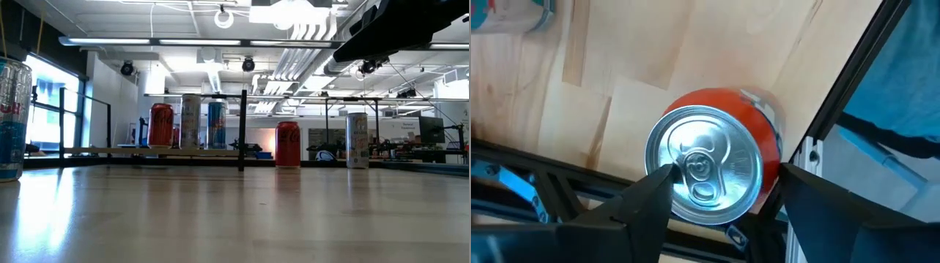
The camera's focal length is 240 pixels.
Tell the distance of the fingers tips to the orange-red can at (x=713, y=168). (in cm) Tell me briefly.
The distance separating the orange-red can at (x=713, y=168) from the fingertips is 1.2 cm.
